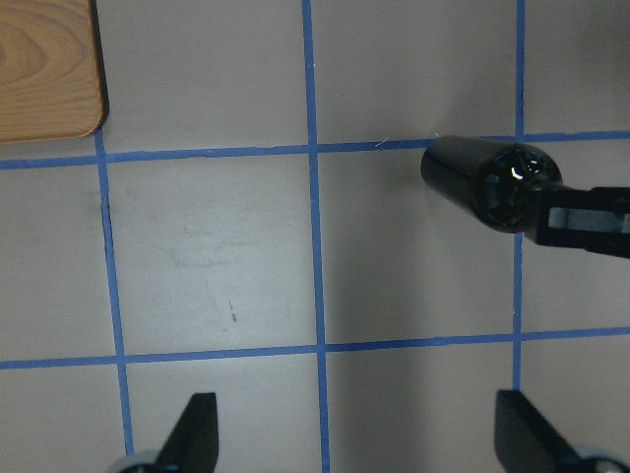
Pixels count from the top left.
Is it the case that the spot at pixel (446, 151) lies farther from the camera than the spot at pixel (546, 26)? Return a boolean. Answer: False
What's the depth of the spot at pixel (42, 261) in this frame? Answer in mm. No need to be exact. Answer: About 530 mm.
distance from camera to the spot at pixel (172, 44)? Answer in mm. No need to be exact. Answer: About 505 mm.
At what distance from the camera does the spot at pixel (484, 359) appear? Answer in mm. No need to be exact. Answer: About 561 mm.
